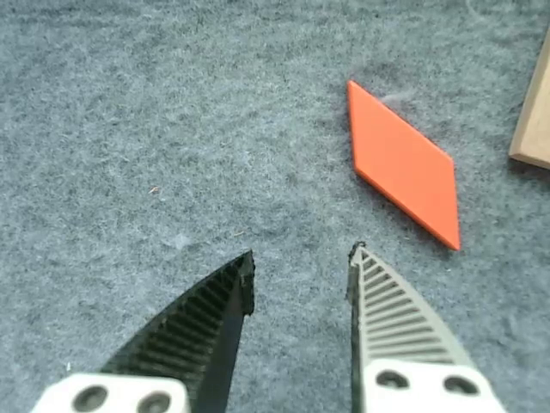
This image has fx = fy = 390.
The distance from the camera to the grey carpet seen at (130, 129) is 0.167 meters.
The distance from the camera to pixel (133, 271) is 0.164 meters.
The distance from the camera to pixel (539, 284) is 0.145 meters.
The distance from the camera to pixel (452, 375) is 0.076 meters.
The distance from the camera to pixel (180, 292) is 0.161 meters.
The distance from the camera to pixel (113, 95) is 0.169 meters.
